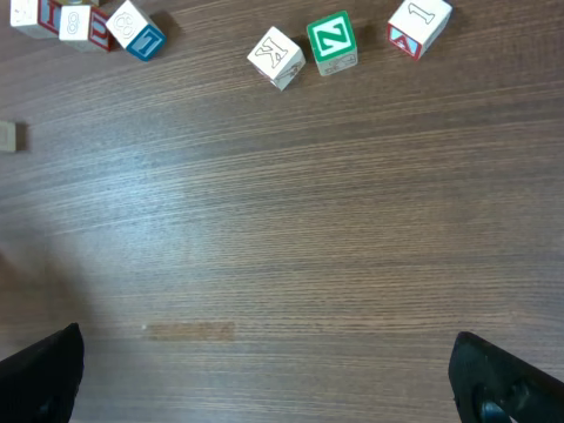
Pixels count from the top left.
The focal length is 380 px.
(1) For the spot at pixel (68,196) and the spot at pixel (430,248), how much farther from the camera is the first? (in centimetres)
Solution: Roughly 6.7 cm
(2) Work out which of the spot at pixel (140,172) and the spot at pixel (418,93) is closer to the camera.
Solution: The spot at pixel (418,93)
(3) Is the spot at pixel (113,96) nearer to the camera than the spot at pixel (551,256), or the other way round?
Solution: The spot at pixel (551,256)
(4) What distance separates the spot at pixel (283,209) from the camera? (in centimetres)
Solution: Roughly 31.1 cm
